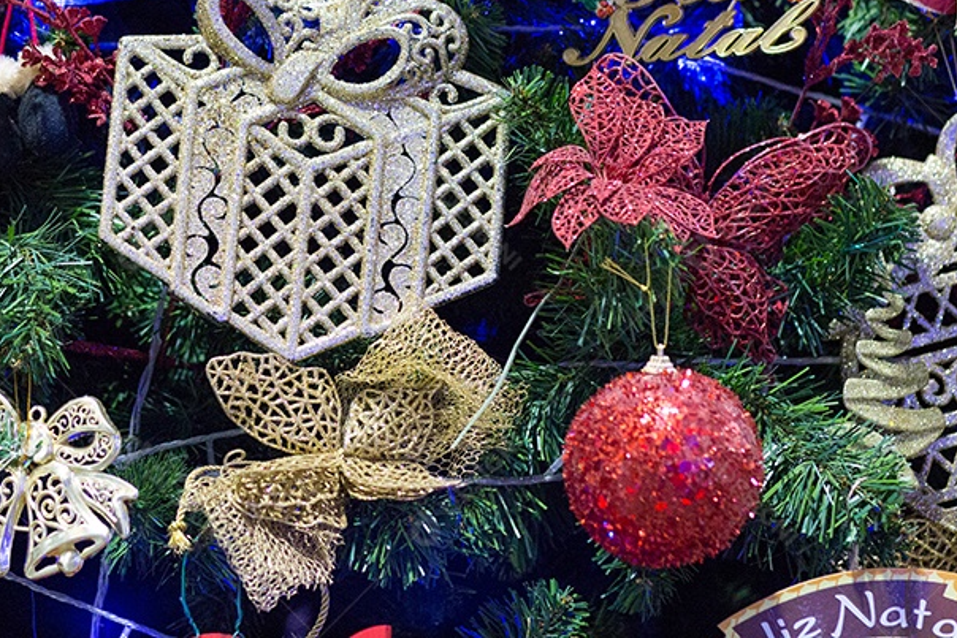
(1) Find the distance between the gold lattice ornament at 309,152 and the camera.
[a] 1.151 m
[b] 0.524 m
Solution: [a]
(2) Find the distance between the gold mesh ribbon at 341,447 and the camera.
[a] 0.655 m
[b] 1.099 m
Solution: [b]
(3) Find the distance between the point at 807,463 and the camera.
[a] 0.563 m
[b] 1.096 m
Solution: [b]
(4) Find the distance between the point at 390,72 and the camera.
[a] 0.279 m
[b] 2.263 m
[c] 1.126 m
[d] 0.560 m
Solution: [c]
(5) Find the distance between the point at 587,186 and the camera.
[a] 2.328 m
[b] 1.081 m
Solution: [b]
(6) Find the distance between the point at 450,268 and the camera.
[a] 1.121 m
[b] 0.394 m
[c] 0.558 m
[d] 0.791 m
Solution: [a]
